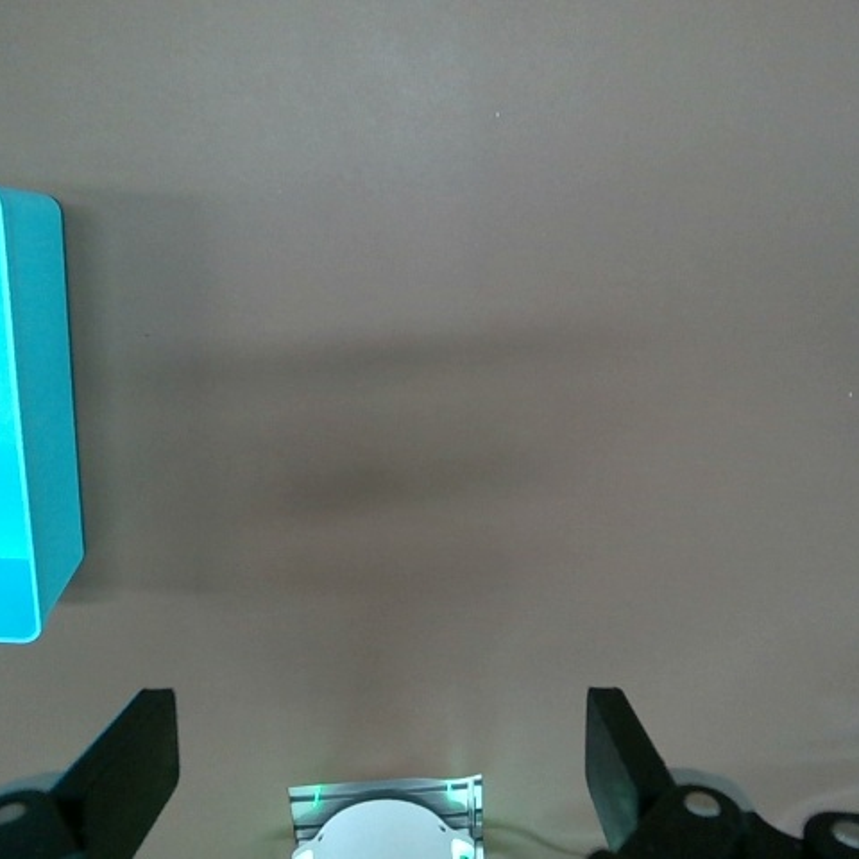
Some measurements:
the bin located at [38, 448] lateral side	left
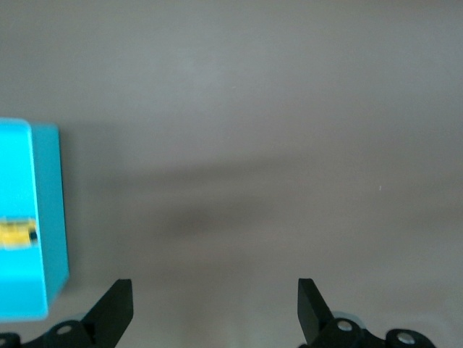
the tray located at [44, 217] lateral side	left
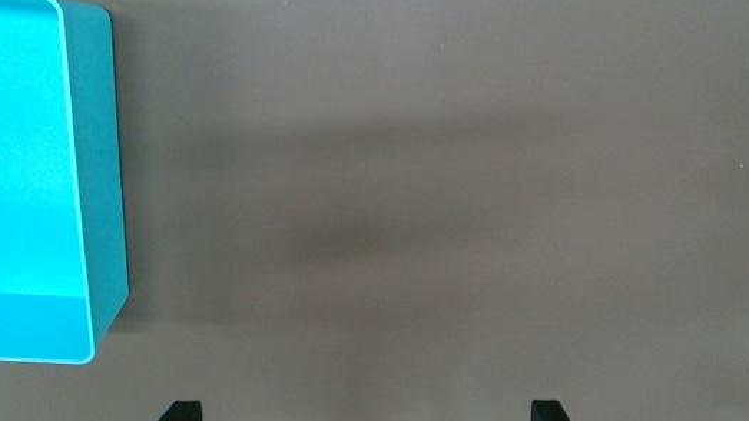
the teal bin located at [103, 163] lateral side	left
